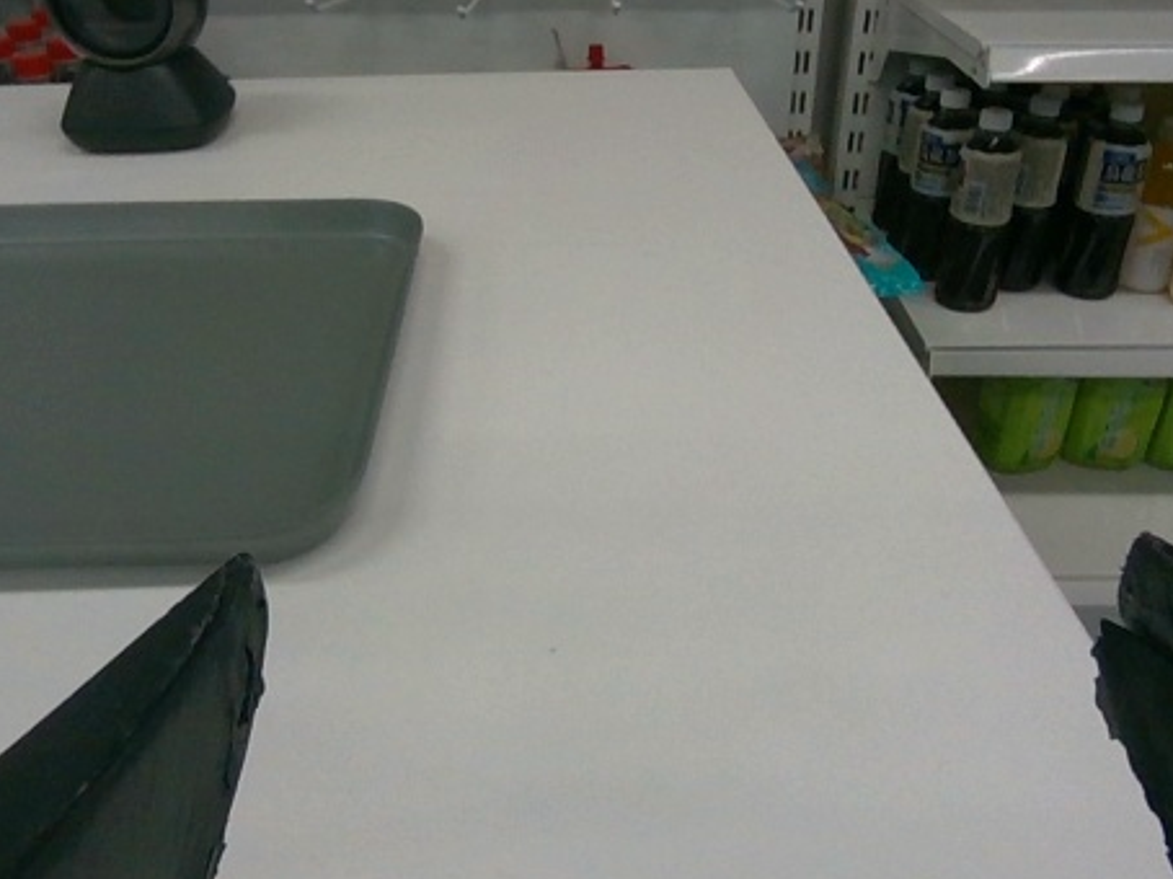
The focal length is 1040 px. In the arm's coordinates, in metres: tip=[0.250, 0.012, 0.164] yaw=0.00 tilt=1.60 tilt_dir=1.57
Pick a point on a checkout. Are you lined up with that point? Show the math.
Checkout: pixel (647, 482)
Going straight down, the gripper lands: below the image
Gap right in the image ≈ 0.010 m
Gap up in the image ≈ 0.212 m
Image right, in the arm's axes = (cos(yaw), sin(yaw)) = (cos(0.00), sin(0.00)) = (1.000, 0.000)
Image up, in the arm's axes = (-sin(yaw), cos(yaw)) = (0.000, 1.000)
Move = gap right * image right + gap up * image up = 0.010 * (1.000, 0.000) + 0.212 * (0.000, 1.000) = (0.010, 0.212) m
Goal = tip + move = (0.250, 0.012) + (0.010, 0.212) = (0.260, 0.224) m
Length of the move = sqrt(0.010^2 + 0.212^2) = 0.212 m
Lined up (within 0.02 m)? 0.212 >= 0.02, so no
